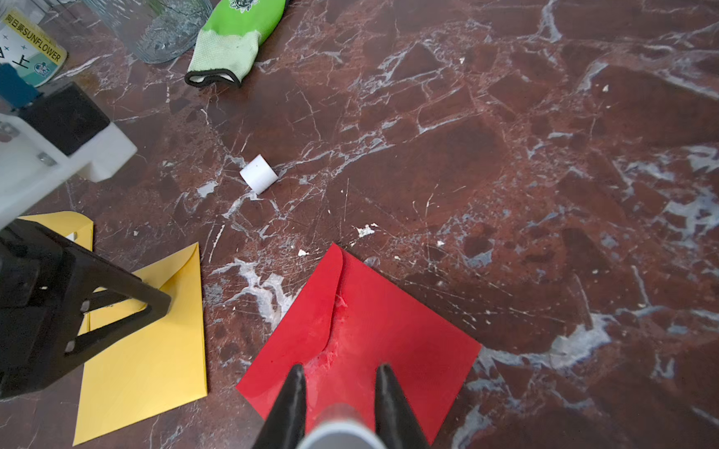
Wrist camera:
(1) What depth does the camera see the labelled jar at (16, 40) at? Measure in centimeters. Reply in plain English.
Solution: In camera coordinates, the labelled jar at (16, 40) has a depth of 34.9cm.
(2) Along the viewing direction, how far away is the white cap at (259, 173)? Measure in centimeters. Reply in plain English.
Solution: The white cap at (259, 173) lies at roughly 21.9cm from the camera.
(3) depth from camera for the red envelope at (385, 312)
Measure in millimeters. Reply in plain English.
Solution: Measured from the camera, the red envelope at (385, 312) is 182mm away.
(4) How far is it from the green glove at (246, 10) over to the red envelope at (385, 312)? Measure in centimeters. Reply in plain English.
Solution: The segment joining the green glove at (246, 10) and the red envelope at (385, 312) has a length of 36.0cm.
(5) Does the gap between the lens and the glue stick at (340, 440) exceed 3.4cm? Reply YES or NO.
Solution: YES
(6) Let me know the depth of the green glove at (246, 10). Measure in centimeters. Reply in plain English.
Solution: Measured from the camera, the green glove at (246, 10) is 32.1cm away.
